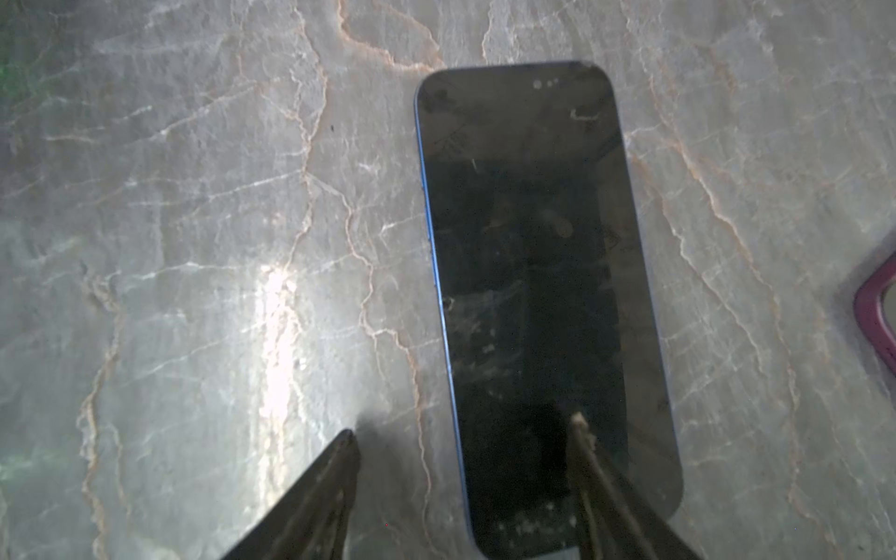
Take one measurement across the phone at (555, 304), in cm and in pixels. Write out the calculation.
True size ≈ 7.6 cm
Opposite edges: (442, 319), (649, 292)
Apparent size = √((649 - 442)² + (319 - 292)²) = 209 px
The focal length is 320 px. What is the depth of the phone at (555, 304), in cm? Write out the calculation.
Depth = focal length · true size / apparent size = 320 · 7.6 / 209 = 11.6 cm
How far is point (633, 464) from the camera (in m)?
0.107
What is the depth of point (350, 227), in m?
0.107
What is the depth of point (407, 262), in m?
0.108
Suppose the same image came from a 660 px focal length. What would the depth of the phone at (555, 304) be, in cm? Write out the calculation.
Depth = focal length · true size / apparent size = 660 · 7.6 / 209 = 24.0 cm
